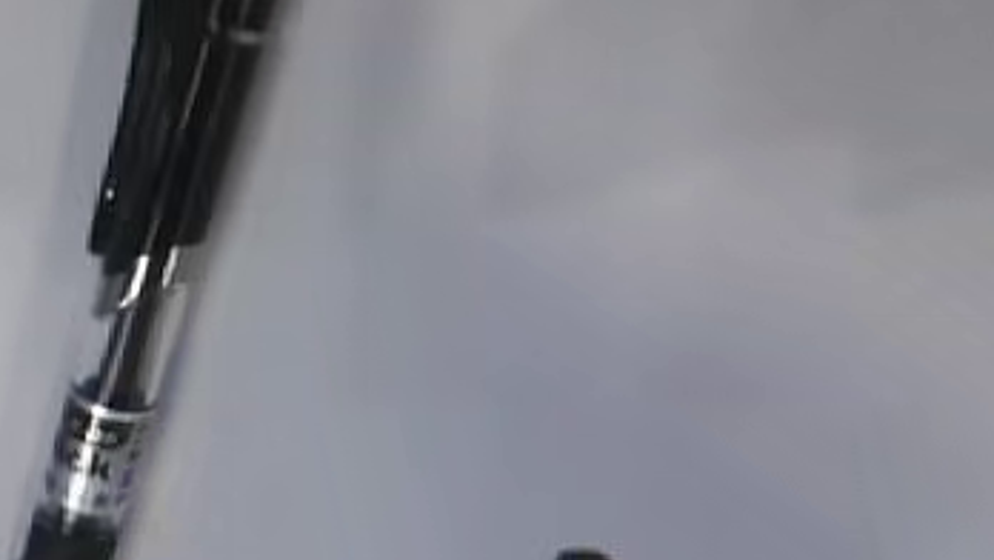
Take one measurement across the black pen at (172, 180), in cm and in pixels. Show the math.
Physical span ≈ 1.3 cm
Edge pixels: (110, 163), (214, 192)
Apparent span = √((214 − 110)² + (192 − 163)²) = 108 px
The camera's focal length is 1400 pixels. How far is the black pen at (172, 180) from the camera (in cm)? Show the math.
Depth = focal length × physical span ÷ apparent span = 1400 × 1.3 ÷ 108 = 16.9 cm
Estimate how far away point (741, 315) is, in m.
0.183
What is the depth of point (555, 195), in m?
0.178
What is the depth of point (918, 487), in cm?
19.1
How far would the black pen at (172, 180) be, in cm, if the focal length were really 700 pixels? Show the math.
Depth = focal length × physical span ÷ apparent span = 700 × 1.3 ÷ 108 = 8.4 cm
